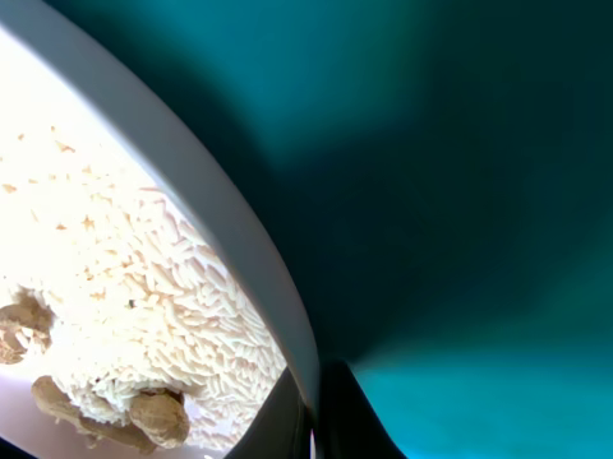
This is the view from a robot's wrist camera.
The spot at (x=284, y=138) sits 69 mm from the camera.
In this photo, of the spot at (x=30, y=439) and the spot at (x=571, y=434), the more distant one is the spot at (x=30, y=439).
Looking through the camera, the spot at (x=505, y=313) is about 76 mm away.
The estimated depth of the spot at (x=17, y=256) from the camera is 99 mm.
